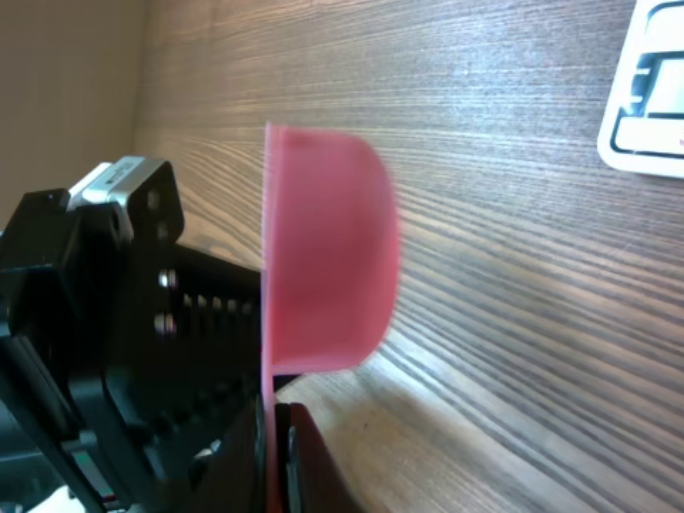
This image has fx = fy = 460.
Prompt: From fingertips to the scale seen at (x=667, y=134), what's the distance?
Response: about 7.5 inches

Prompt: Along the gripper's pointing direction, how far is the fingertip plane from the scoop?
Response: about 1.4 inches

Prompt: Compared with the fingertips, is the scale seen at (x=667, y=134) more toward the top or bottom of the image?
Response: top

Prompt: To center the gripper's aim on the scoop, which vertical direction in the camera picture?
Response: up

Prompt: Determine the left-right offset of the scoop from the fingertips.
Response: 0.6 inches right

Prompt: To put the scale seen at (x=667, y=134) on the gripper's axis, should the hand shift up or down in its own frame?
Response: up

